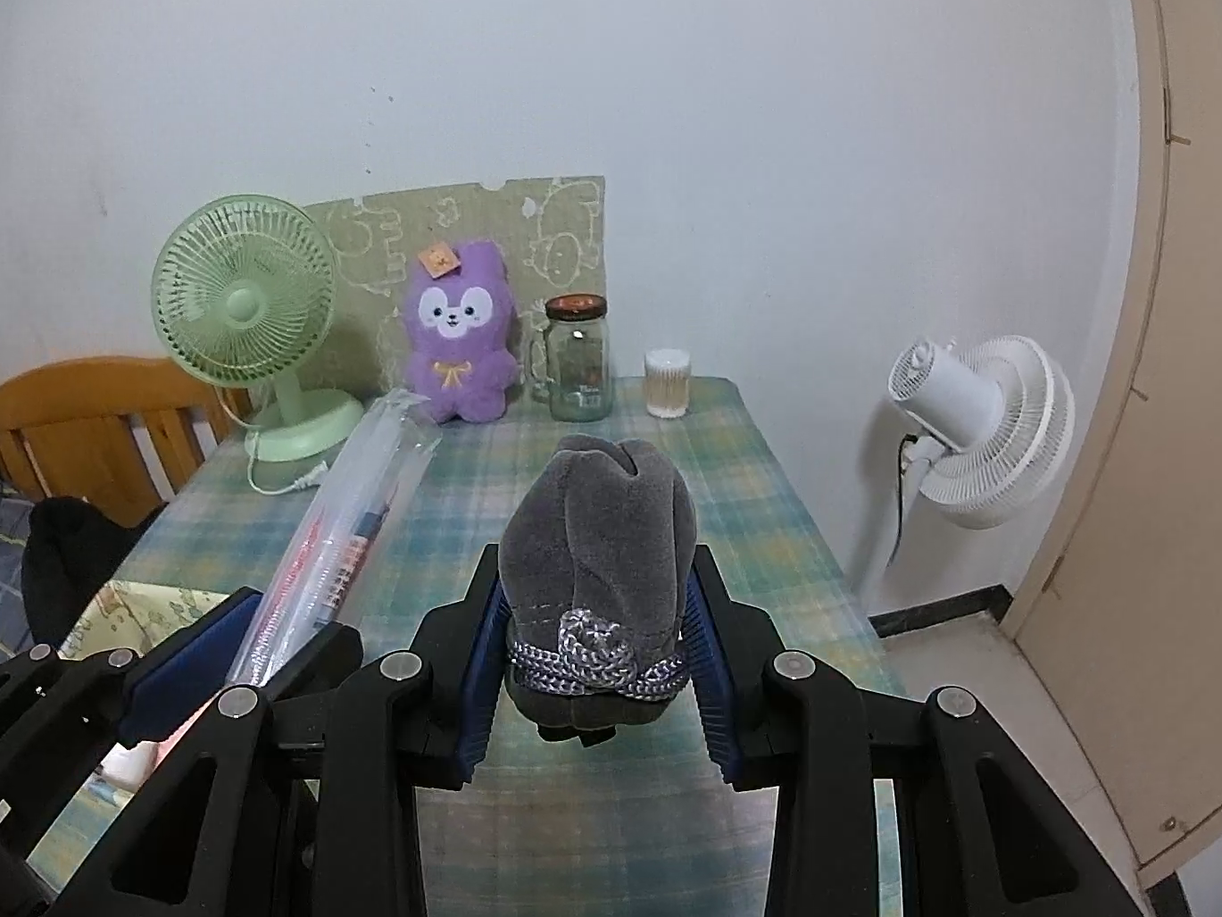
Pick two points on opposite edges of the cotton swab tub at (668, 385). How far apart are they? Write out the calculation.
Real size ≈ 8.6 cm
Opposite edges: (667, 348), (667, 419)
Apparent size = 419 - 348 = 71 px
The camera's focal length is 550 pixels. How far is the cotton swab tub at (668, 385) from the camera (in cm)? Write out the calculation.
Distance from the camera = focal length * real size / apparent size = 550 * 8.6 / 71 = 66.6 cm
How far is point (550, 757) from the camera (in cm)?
29.2
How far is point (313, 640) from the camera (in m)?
0.107
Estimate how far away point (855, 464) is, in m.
0.881
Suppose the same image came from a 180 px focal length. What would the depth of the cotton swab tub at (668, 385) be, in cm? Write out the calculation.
Distance from the camera = focal length * real size / apparent size = 180 * 8.6 / 71 = 21.8 cm
